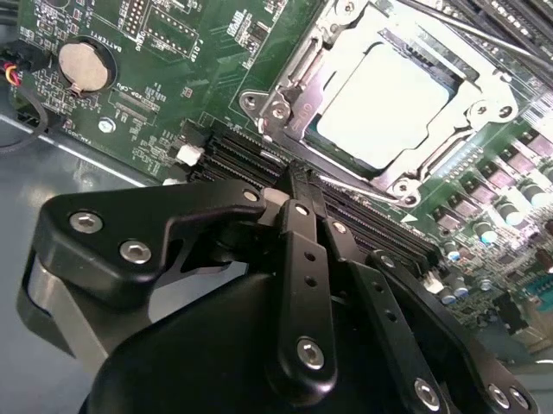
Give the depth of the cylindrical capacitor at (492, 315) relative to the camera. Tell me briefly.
Seen from the camera, the cylindrical capacitor at (492, 315) lies at a depth of 21.9 centimetres.
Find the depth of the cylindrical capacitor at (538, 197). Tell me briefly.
Looking through the camera, the cylindrical capacitor at (538, 197) is about 15.9 centimetres away.
